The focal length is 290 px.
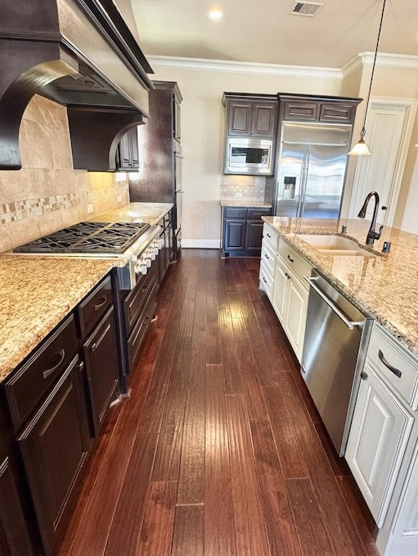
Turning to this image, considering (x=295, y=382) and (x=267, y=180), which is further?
(x=267, y=180)

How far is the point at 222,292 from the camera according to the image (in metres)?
3.50

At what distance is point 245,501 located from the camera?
4.58 ft

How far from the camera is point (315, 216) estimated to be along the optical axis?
457cm

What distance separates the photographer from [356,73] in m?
4.05

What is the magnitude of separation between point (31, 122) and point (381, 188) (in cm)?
496

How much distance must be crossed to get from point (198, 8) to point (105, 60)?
2380 mm

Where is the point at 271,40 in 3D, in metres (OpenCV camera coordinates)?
(0.84, -3.16, 3.53)

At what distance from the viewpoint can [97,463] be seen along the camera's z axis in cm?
158

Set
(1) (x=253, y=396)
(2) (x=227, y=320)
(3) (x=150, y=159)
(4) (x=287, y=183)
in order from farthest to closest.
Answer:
(4) (x=287, y=183), (3) (x=150, y=159), (2) (x=227, y=320), (1) (x=253, y=396)

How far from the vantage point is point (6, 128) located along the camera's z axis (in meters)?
1.19

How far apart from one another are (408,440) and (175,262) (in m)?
3.78

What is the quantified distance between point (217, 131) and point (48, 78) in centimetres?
398

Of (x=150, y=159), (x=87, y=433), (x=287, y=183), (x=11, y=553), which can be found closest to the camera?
(x=11, y=553)

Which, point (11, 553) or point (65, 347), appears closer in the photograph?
point (11, 553)

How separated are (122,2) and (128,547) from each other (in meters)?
2.92

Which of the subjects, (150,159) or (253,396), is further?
(150,159)

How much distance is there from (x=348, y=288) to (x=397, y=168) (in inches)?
174

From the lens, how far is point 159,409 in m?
1.89

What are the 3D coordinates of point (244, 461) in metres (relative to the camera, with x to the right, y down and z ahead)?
(0.20, 0.95, 1.57)

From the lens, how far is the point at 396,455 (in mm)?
1035

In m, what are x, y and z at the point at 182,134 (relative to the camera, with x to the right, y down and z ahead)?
(-0.43, -2.44, 4.70)

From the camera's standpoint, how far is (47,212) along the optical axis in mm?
1997
